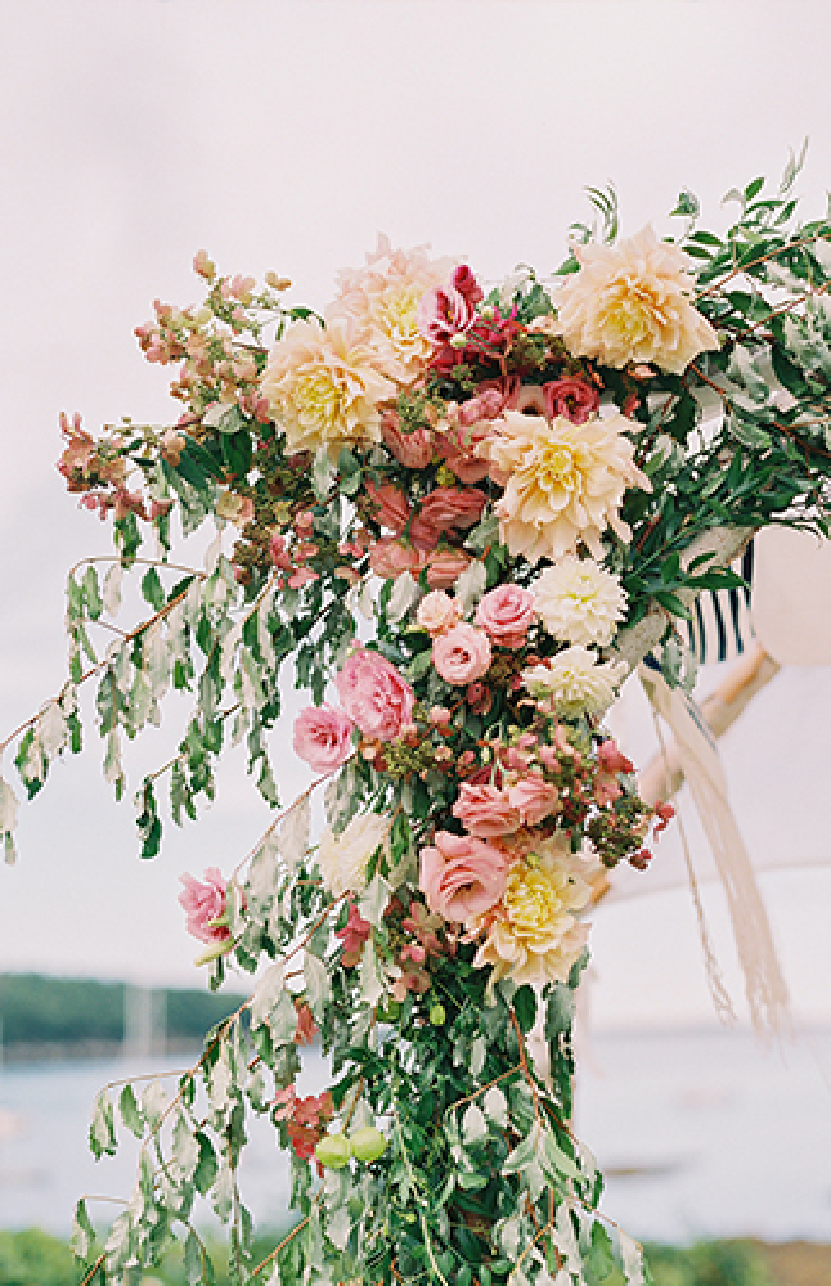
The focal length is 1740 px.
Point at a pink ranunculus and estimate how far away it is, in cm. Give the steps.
Pixel: (374, 695)
Edges: (353, 652), (394, 739)
Apparent size = sqrt((394 - 353)**2 + (739 - 652)**2) = 96 px
Real size ~ 10.0 cm
Distance = focal length * real size / apparent size = 1740 * 10.0 / 96 = 181.2 cm
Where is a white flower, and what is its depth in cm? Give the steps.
Pixel: (575, 682)
Edges: (520, 677), (621, 680)
Apparent size = sqrt((621 - 520)**2 + (680 - 677)**2) = 101 px
Real size ~ 10.0 cm
Distance = focal length * real size / apparent size = 1740 * 10.0 / 101 = 172.3 cm
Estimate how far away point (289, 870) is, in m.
1.841
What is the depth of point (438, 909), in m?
1.750
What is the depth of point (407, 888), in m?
1.821
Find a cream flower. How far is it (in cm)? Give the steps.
Pixel: (562, 482)
Edges: (495, 507), (634, 456)
Apparent size = sqrt((634 - 495)**2 + (507 - 456)**2) = 148 px
Real size ~ 15.3 cm
Distance = focal length * real size / apparent size = 1740 * 15.3 / 148 = 179.9 cm
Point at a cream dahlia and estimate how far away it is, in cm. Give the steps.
Pixel: (634, 304)
Edges: (564, 281), (716, 338)
Apparent size = sqrt((716 - 564)**2 + (338 - 281)**2) = 162 px
Real size ~ 16.7 cm
Distance = focal length * real size / apparent size = 1740 * 16.7 / 162 = 179.4 cm
